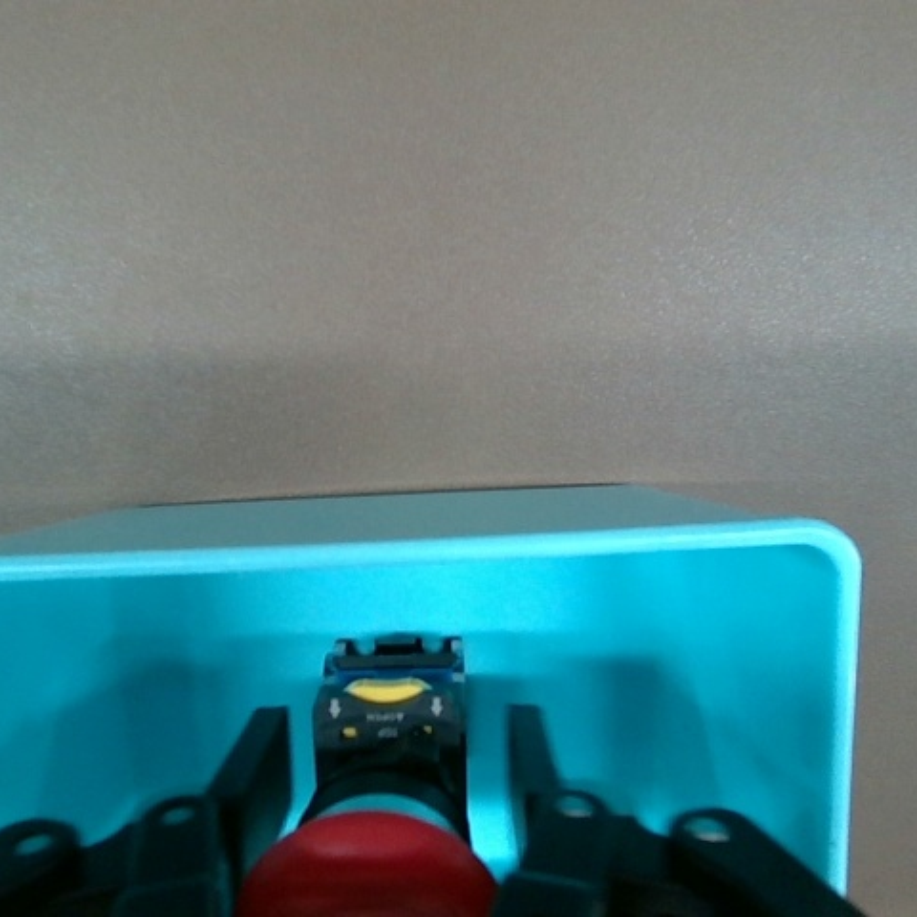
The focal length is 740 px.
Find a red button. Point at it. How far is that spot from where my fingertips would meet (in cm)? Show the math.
Where the fingertips would meet: pixel (398, 746), depth ~ 16.4 cm
Red button: pixel (373, 883), depth ~ 9.5 cm
Ahead = object depth - fingertip depth = 9.5 - 16.4 = -6.9 cm
Right of the fingertips ~ 0.1 cm
Down from the fingertips ~ -0.8 cm
Straight-line distance = sqrt(ahead**2 + right**2 + down**2) = sqrt((-6.9)**2 + 0.1**2 + (-0.8)**2) = 6.9 cm
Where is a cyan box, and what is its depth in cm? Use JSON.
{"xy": [115, 631], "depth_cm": 17.1}
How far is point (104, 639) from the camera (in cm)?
16.7
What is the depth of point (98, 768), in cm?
16.4
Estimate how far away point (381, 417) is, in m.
0.167
